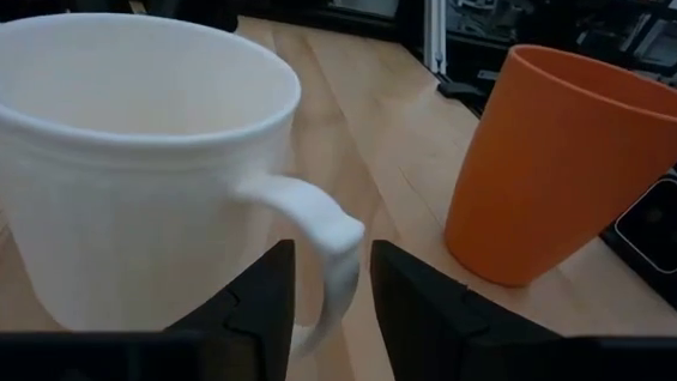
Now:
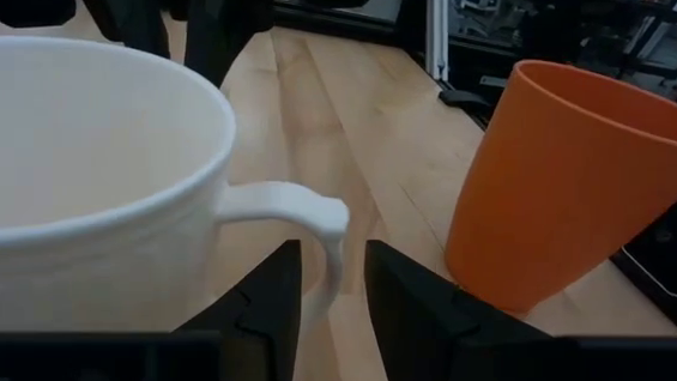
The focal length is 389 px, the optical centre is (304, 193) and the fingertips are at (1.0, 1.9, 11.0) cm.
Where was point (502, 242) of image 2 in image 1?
[499, 220]
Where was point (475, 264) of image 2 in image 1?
[473, 244]
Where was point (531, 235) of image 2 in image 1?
[526, 211]
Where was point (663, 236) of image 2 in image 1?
[653, 216]
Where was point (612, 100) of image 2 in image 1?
[605, 83]
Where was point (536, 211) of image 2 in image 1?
[530, 188]
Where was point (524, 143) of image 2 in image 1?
[518, 122]
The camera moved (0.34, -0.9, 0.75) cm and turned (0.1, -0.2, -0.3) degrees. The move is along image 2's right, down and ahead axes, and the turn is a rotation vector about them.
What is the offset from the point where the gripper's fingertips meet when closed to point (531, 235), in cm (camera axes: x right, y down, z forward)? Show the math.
In image 1: (526, 211)
Lens distortion: small
Corrected for the turn = (526, 211) rotated by (-0.1, 0.2, 0.3) degrees = (528, 213)
Disparity in y = 213 - 235 = -22 px
Pixels from centre = 213 - 193 = 20 px
Depth = (focal length * move down - pixels from centre * move ahead) / disparity = (389 * (-0.9) - 20 * 0.75) / (-22) = (-350.1 - 15) / (-22) = -365.1 / (-22) = 16.6 cm
Right of the camera = (x - centre x) * depth / focal length = (531 - 304) * 16.6 / 389 = 9.7 cm
Down from the camera = (y - centre y) * depth / focal length = (235 - 193) * 16.6 / 389 = 1.8 cm
Offset = (right, down, depth) - fingertips = (9.7, 1.8, 16.6) - (1.0, 1.9, 11.0) = (8.7, -0.1, 5.6) cm
Would the fingertips close on that exact spot? no
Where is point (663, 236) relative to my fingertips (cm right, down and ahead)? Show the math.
In image 1: (653, 216)
Lens distortion: small
Corrected for the turn = (653, 216) rotated by (-0.1, 0.2, 0.3) degrees = (655, 219)
Disparity in y = 219 - 236 = -17 px
Pixels from centre = 219 - 193 = 26 px
Depth = (focal length * move down - pixels from centre * move ahead) / disparity = (389 * (-0.9) - 26 * 0.75) / (-17) = (-350.1 - 19.5) / (-17) = -369.6 / (-17) = 21.7 cm
Right of the camera ≈ 20.3 cm
Down from the camera ≈ 2.4 cm
Offset = (right, down, depth) - fingertips = (20.3, 2.4, 21.7) - (1.0, 1.9, 11.0) = (19.3, 0.5, 10.7) cm
Would the fingertips close on that exact spot? no
